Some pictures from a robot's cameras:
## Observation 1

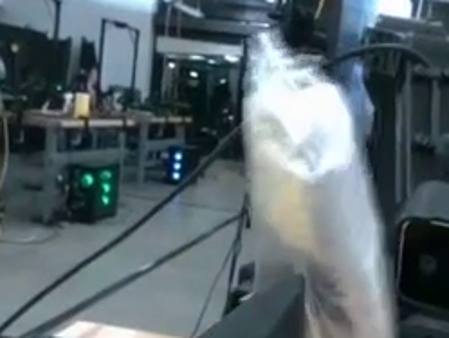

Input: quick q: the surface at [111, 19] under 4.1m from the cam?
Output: nope
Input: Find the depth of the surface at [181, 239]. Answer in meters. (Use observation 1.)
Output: 4.62m
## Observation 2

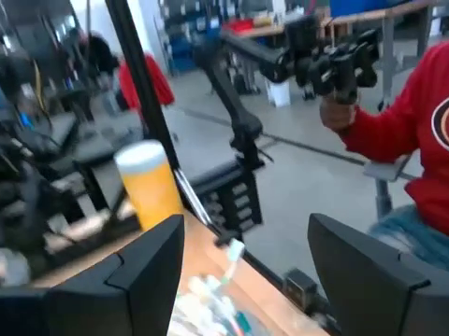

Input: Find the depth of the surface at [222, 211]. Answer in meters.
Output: 0.87m
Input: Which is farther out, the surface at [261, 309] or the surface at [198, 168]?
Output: the surface at [198, 168]
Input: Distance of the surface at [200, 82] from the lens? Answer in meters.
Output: 6.03m
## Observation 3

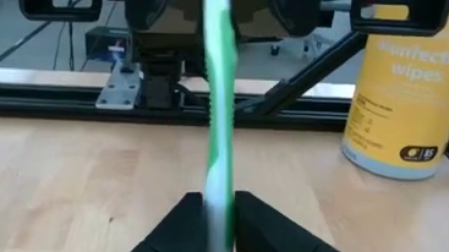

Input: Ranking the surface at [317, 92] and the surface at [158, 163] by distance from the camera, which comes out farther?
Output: the surface at [317, 92]
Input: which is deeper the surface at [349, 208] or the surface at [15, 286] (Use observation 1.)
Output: the surface at [15, 286]
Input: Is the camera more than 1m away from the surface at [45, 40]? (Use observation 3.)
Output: yep
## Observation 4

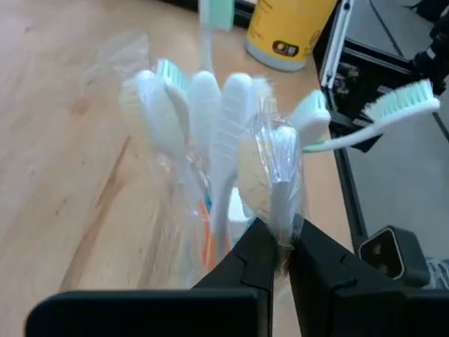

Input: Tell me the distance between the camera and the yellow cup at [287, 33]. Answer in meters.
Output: 0.42m
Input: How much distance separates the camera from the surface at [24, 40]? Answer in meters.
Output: 0.36m
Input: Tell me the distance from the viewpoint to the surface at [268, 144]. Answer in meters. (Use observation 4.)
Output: 0.09m
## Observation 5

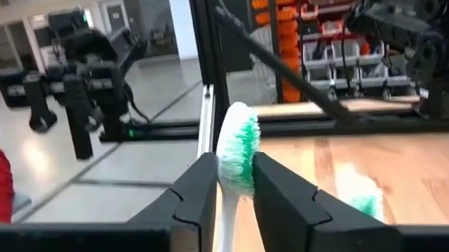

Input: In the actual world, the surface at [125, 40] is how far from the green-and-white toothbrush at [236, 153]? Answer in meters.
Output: 0.67m
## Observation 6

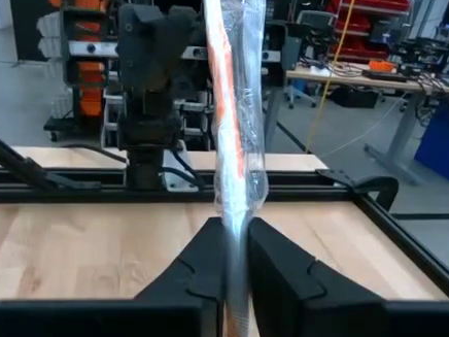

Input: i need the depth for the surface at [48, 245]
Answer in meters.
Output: 0.39m
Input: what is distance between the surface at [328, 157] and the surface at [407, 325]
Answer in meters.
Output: 3.04m
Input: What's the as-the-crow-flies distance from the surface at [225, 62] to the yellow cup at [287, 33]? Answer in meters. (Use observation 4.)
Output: 0.10m
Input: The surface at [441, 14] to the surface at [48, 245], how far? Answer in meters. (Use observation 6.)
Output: 6.01m
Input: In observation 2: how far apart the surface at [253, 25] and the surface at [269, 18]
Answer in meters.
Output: 0.25m
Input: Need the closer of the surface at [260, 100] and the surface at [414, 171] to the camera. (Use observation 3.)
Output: the surface at [414, 171]
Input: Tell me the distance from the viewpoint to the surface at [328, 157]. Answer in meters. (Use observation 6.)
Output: 2.95m
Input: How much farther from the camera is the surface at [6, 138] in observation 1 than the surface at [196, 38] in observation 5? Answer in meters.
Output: 4.22m
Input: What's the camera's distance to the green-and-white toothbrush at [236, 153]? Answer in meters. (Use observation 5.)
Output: 0.10m
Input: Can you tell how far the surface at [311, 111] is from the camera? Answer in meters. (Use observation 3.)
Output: 0.56m
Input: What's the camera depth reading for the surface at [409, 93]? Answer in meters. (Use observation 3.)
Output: 0.42m
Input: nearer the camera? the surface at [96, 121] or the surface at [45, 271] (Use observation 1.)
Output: the surface at [45, 271]
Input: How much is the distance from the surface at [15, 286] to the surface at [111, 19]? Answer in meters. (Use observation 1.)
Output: 3.29m
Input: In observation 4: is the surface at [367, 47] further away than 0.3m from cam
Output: yep
